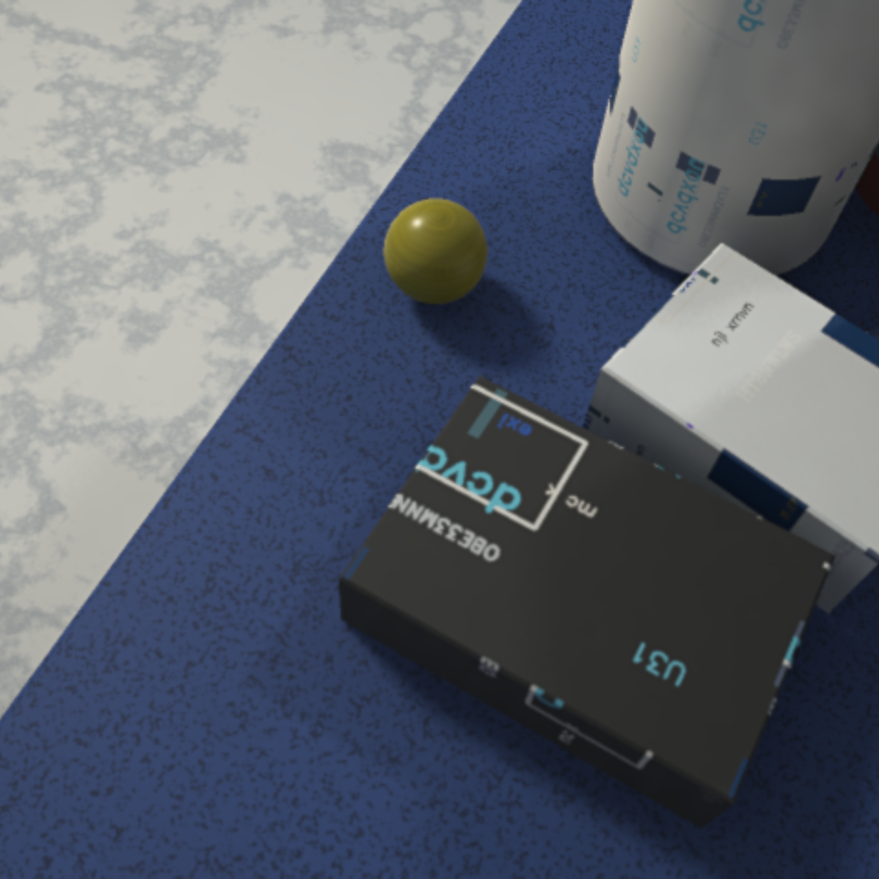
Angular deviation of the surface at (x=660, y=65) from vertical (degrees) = 0
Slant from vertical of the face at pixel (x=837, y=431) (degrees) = 90
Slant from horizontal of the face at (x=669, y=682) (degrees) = 0
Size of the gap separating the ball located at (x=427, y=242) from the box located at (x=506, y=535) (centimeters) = 3.4
